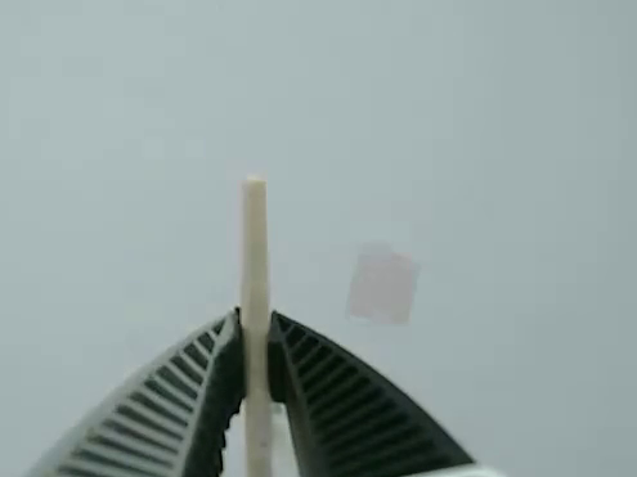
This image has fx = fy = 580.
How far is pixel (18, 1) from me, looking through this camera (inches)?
14.1 inches
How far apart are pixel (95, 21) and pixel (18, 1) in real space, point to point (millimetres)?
47 millimetres
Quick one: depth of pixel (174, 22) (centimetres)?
38.6 centimetres
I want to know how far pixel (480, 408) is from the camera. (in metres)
0.473 metres
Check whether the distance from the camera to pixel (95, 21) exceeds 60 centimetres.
no
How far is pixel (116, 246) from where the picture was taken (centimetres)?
39.6 centimetres
